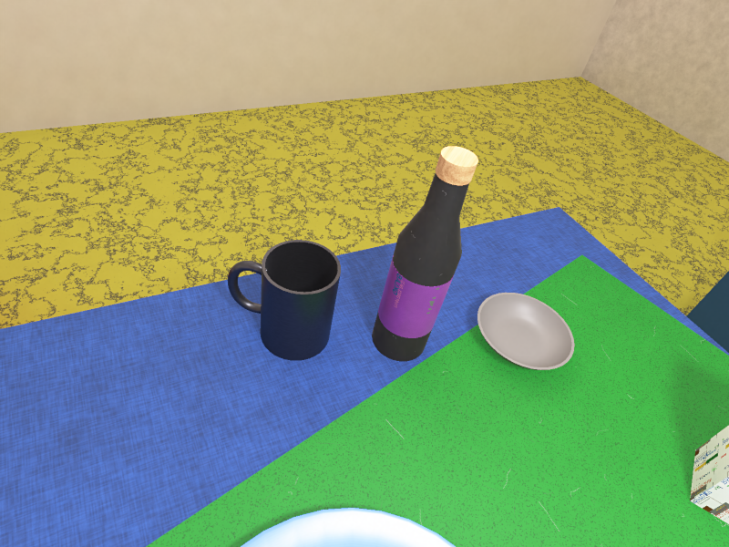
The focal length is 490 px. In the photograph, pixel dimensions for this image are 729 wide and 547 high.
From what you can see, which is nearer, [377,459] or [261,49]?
[377,459]

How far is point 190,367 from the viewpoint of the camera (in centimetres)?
47.3

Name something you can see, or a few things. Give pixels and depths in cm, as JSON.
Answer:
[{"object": "bowl", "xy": [525, 331], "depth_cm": 57.3}, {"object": "mug", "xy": [288, 311], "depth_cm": 44.7}, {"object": "bottle", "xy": [425, 261], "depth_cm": 42.3}]

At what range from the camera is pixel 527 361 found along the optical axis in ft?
1.770

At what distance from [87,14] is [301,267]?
217.0cm

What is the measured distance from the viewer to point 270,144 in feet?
8.085

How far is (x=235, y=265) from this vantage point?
470 millimetres

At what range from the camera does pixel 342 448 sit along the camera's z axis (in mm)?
438

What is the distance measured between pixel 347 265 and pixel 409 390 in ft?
0.614

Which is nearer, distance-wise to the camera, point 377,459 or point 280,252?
point 377,459

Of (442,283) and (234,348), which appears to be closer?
(442,283)

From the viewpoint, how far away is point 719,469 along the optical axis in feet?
1.434

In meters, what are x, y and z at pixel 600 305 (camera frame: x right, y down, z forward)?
(0.305, 0.042, 0.633)

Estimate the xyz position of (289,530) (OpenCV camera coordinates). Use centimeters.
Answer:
(-5.7, 19.3, 36.8)

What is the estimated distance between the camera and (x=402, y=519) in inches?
15.19

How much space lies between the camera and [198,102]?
2.527m

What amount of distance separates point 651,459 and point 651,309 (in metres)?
0.232

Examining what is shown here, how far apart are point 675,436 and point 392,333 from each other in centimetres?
31.3
